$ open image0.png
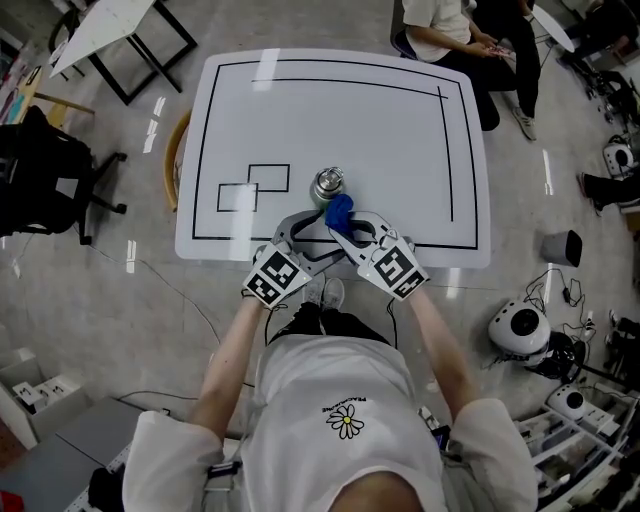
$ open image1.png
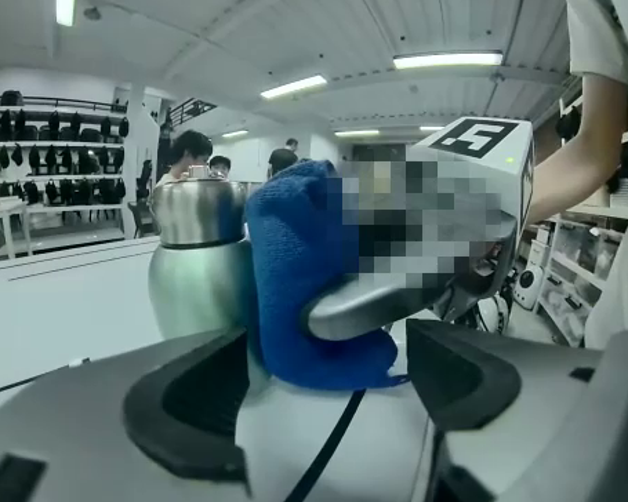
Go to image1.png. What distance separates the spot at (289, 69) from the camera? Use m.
2.46
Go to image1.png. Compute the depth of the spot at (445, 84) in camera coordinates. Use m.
2.26
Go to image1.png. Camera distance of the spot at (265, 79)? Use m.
2.77
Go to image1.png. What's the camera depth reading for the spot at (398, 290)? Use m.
0.11
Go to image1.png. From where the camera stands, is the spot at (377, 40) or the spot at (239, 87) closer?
spot at (377, 40)
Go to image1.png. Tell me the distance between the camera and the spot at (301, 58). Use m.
2.17
